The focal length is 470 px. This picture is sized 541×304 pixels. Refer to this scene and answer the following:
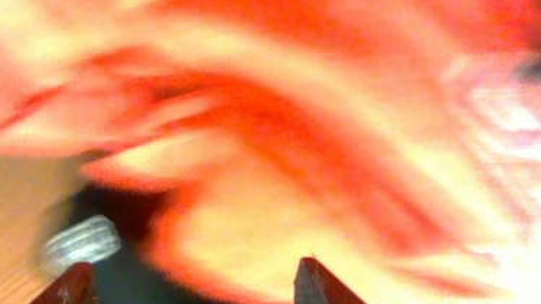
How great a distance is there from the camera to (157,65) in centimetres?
17.1

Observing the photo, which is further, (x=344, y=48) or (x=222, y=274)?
(x=222, y=274)

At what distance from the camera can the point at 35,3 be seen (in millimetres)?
170

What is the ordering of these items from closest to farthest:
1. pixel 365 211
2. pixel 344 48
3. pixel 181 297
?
pixel 344 48, pixel 365 211, pixel 181 297

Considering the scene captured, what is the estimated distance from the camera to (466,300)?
0.621 feet

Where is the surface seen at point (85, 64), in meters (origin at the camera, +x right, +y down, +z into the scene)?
(-0.073, -0.035, 0.175)

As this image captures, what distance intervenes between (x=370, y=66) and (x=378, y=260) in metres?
0.075

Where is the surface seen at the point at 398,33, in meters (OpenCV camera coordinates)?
(0.041, -0.038, 0.158)

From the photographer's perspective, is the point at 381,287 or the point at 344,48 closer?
the point at 344,48

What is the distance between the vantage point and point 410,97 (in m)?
0.165

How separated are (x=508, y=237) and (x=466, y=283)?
23 millimetres

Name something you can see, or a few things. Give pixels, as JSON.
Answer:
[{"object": "red shirt", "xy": [313, 85]}]

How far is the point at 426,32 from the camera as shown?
157mm

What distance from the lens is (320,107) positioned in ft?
0.558

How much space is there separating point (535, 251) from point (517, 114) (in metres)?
0.050

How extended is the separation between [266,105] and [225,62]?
0.021 meters

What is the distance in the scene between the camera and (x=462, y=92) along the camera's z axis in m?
0.162

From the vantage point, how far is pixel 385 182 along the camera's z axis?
0.581 ft
